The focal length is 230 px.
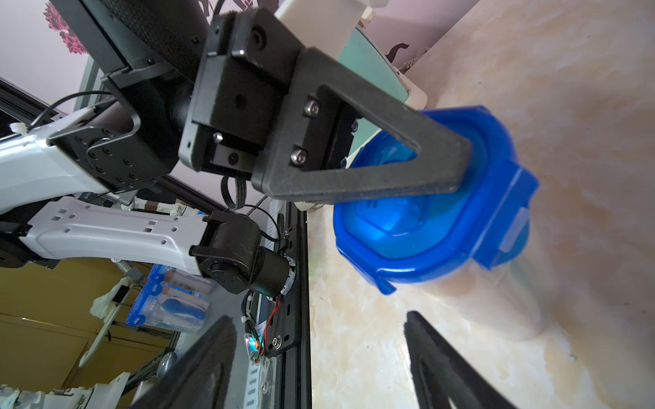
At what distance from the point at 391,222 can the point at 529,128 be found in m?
0.22

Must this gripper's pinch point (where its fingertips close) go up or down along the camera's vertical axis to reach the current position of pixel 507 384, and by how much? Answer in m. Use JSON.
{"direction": "down", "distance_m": 0.067}

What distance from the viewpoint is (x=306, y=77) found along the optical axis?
10.3 cm

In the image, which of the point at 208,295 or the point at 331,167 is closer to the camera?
the point at 331,167

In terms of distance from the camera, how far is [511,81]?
0.858 ft

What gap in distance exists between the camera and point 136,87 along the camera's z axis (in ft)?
0.53

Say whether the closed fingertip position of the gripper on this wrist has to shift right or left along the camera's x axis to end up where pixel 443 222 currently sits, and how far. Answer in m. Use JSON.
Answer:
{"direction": "right", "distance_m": 0.049}

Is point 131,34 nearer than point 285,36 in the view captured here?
No

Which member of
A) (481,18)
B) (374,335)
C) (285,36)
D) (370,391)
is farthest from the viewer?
(481,18)

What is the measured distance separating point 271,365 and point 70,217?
0.32 metres

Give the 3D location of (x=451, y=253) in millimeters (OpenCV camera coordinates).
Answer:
(48, 19, 84)

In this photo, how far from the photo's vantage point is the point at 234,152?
109mm

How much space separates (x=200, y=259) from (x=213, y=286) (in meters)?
0.39

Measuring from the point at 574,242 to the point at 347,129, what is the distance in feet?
0.60

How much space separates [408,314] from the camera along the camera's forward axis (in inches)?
3.96

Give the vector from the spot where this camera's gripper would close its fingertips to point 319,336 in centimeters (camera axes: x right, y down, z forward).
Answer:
(0.0, 11.3, 19.2)

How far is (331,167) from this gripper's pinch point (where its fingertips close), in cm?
7.2

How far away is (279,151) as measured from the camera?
4.12 inches

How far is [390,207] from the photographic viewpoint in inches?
4.24

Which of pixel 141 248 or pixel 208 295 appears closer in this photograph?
pixel 141 248

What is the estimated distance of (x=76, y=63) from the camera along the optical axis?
45.7 centimetres

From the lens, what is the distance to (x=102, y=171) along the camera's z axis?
183mm

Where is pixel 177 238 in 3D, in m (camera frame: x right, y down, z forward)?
(-0.184, 0.051, 0.298)

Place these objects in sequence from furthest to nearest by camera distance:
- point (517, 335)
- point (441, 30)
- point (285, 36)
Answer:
1. point (441, 30)
2. point (517, 335)
3. point (285, 36)

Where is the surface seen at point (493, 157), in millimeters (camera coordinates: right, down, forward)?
(65, -14, 86)

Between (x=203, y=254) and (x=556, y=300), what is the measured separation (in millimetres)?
334

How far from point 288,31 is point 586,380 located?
23.8cm
